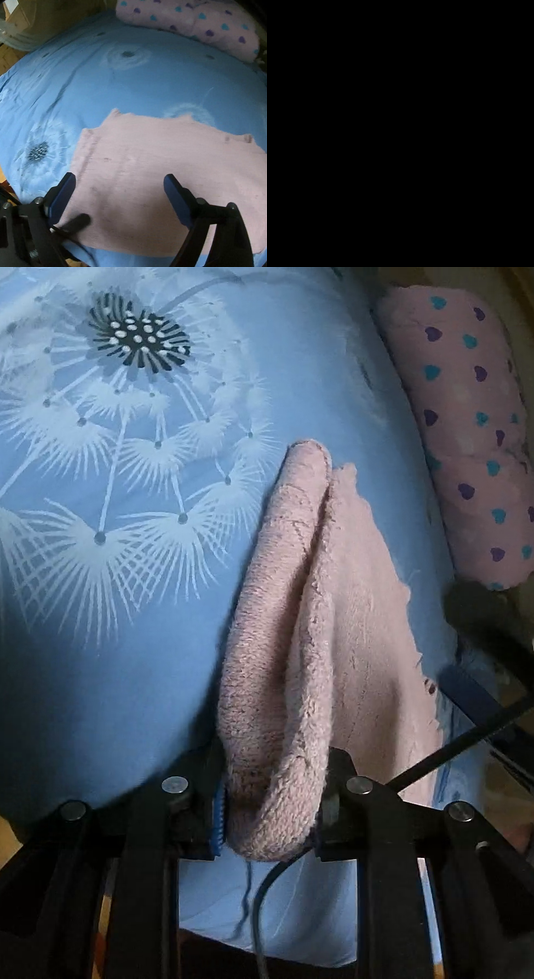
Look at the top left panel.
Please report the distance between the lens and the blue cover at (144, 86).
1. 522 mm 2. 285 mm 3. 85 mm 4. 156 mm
2
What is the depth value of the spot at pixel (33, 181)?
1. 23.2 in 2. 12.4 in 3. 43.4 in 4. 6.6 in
4
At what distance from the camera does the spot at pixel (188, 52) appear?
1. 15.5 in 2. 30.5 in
1
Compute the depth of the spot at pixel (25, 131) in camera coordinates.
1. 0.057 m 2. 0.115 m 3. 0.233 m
3
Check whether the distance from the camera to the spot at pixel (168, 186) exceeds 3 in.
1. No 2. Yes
2
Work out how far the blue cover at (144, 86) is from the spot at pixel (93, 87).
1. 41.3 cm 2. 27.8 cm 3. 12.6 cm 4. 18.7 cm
3
